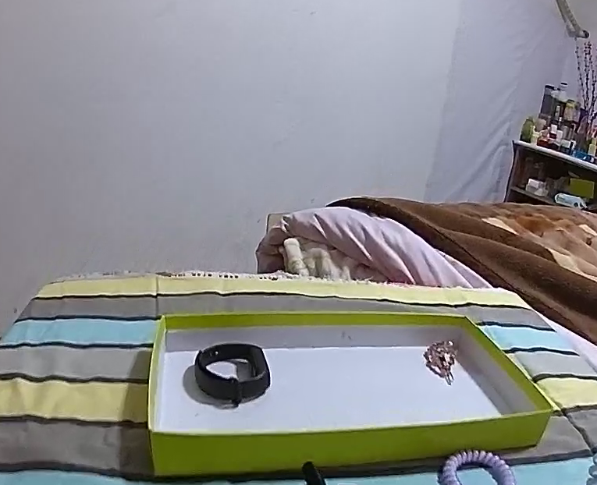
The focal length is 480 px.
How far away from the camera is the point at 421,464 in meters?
0.276

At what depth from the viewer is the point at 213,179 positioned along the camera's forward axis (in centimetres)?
144.1

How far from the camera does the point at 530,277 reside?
745 millimetres

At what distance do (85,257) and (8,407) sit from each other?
1060 mm

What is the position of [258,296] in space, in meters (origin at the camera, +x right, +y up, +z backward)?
(-0.041, -0.056, -0.494)

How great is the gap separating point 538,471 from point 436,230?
22.24 inches

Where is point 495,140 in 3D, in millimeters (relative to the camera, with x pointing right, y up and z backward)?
(960, 556, -2238)

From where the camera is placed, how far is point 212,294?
19.22 inches

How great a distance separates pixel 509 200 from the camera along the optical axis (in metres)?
2.433

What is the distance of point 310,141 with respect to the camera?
63.27 inches

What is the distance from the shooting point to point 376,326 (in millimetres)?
414

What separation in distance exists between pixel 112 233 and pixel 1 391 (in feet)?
3.443

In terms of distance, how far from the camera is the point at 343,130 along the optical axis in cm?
167.6

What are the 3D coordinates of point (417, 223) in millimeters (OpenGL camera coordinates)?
(203, 38, -818)

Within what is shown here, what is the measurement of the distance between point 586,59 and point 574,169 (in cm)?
72.2

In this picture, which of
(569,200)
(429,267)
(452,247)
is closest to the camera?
(429,267)

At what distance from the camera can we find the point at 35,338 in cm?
38.1

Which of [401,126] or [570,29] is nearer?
[401,126]

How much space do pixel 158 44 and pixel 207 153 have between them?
14.50 inches

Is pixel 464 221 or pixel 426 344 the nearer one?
pixel 426 344

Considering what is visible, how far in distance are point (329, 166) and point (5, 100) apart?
1.074 meters

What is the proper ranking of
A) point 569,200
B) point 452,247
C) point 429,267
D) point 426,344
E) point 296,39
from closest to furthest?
point 426,344
point 429,267
point 452,247
point 296,39
point 569,200

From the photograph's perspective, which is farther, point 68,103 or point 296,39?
point 296,39
